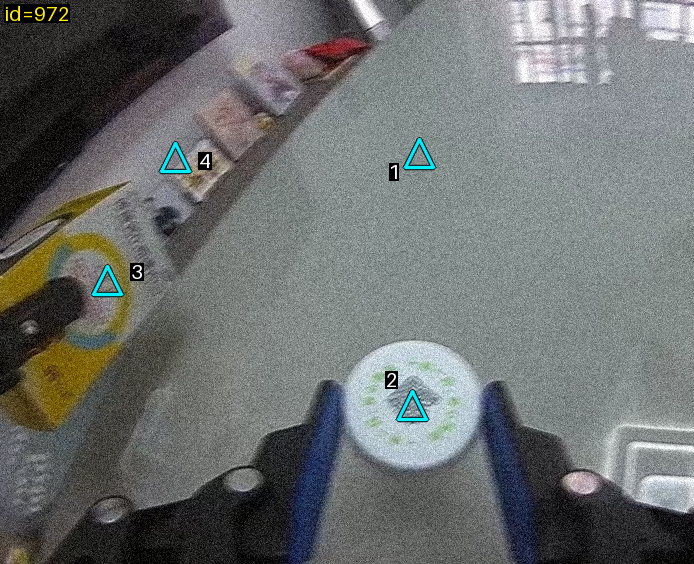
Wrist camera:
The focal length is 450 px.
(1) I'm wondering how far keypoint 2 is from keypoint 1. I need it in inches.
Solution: 9.3 inches
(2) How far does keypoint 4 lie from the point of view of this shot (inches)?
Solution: 47.7 inches
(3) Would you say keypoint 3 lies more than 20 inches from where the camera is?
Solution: no
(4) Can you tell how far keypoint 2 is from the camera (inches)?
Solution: 4.4 inches
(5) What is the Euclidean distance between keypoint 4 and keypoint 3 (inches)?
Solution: 45.2 inches
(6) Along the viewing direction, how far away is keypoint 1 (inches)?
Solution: 12.2 inches
